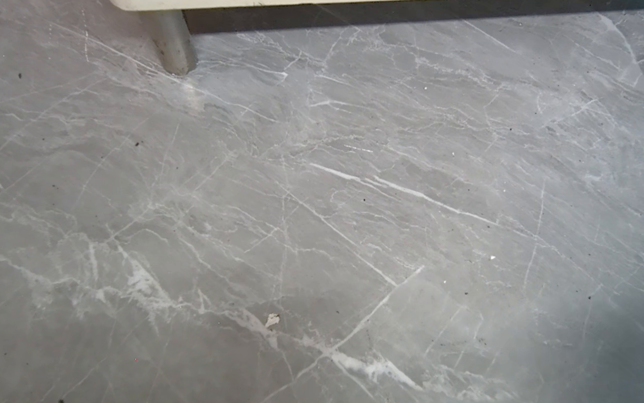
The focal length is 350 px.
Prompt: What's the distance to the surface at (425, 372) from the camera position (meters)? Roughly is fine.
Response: 0.18 meters

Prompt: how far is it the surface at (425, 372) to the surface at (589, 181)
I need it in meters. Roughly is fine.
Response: 0.18 meters

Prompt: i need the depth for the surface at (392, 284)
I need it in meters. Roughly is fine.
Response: 0.20 meters

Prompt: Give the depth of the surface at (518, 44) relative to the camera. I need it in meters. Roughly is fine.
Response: 0.29 meters

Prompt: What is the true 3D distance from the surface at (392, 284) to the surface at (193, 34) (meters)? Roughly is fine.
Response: 0.20 meters

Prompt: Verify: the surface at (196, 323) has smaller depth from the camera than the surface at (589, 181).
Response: yes

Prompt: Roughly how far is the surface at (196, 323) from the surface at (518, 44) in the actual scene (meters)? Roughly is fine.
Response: 0.30 meters

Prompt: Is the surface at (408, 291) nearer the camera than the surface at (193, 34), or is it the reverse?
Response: the surface at (408, 291)

